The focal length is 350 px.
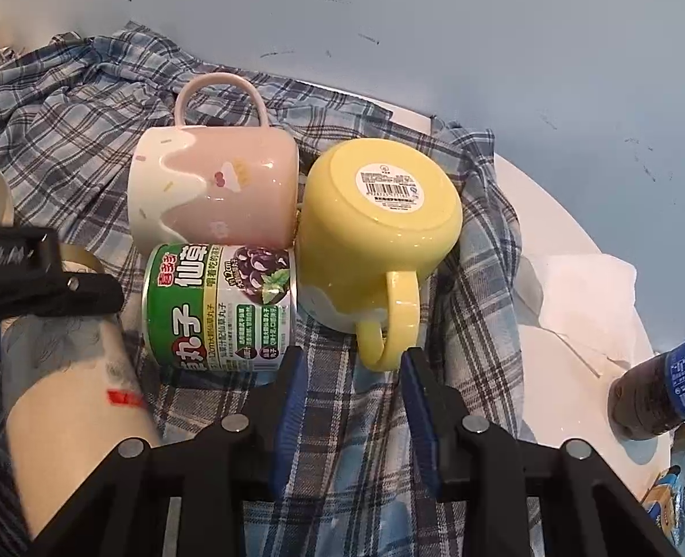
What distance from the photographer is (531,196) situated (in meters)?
0.36

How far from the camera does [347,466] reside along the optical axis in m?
0.17

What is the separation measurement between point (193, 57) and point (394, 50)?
262mm

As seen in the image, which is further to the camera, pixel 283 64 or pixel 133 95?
pixel 283 64

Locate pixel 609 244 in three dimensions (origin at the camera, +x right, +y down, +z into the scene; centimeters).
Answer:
(47.8, -5.5, 49.6)

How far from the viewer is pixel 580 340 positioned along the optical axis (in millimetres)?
258

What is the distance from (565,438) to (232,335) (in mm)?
245

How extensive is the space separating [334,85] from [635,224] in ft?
1.78

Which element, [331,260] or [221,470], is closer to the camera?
[221,470]

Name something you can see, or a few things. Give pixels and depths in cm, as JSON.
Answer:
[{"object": "yellow mug", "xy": [380, 221], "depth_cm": 15.4}, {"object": "pink mug", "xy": [219, 187], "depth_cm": 16.7}, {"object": "green can", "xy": [222, 308], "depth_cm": 14.6}, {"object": "round white table", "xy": [552, 204], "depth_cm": 36.1}]

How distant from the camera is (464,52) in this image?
1.056ft

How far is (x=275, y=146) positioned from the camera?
0.18 meters

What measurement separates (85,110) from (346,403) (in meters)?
0.39

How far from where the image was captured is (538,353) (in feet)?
0.80

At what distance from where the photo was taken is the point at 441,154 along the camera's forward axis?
30.1 centimetres

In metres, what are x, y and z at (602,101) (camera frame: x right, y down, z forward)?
(0.331, -0.222, 0.314)

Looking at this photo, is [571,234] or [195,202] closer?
[195,202]

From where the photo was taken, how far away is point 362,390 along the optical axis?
7.85 inches
